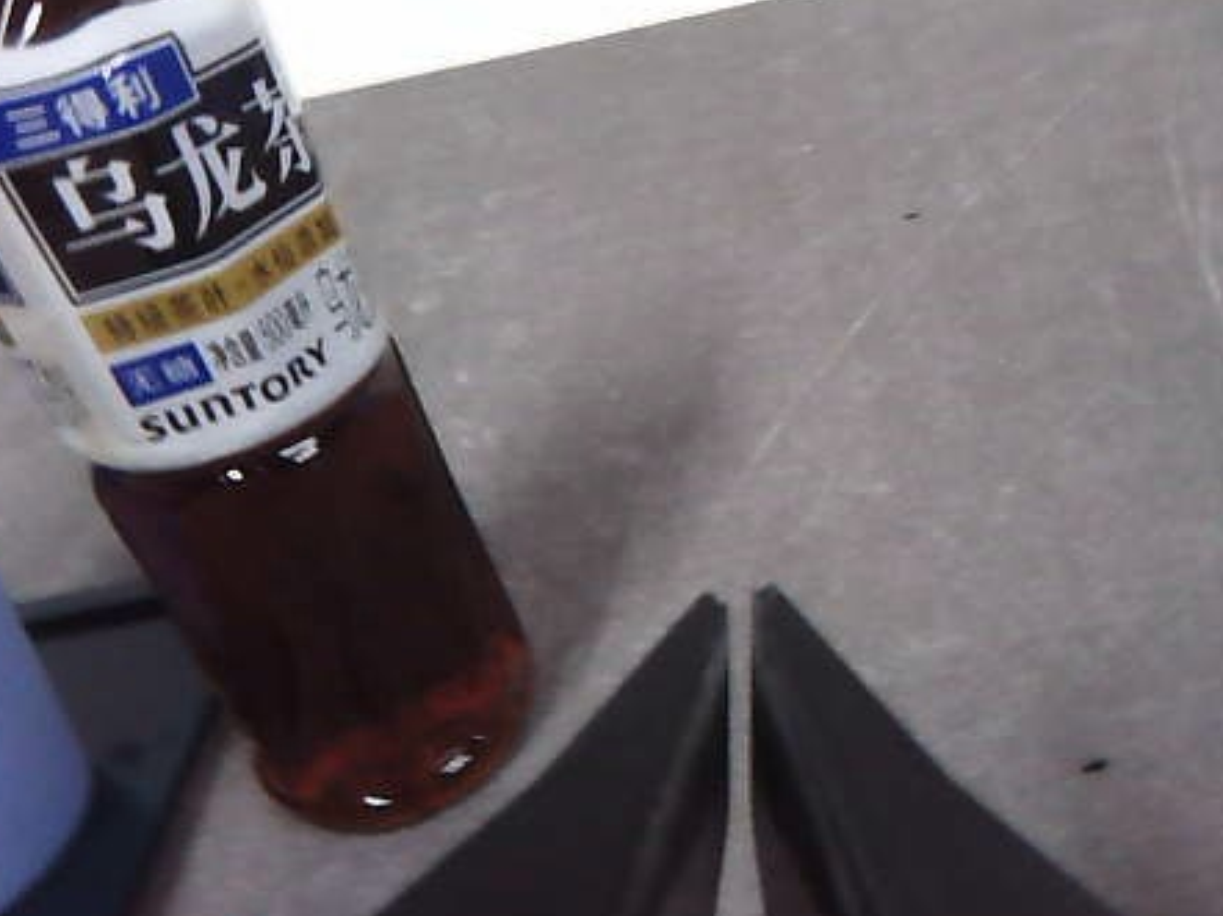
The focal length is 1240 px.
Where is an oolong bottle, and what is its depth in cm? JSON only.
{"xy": [214, 311], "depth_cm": 20.5}
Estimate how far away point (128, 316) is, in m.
0.20
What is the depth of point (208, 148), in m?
0.20
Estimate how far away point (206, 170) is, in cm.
19.9
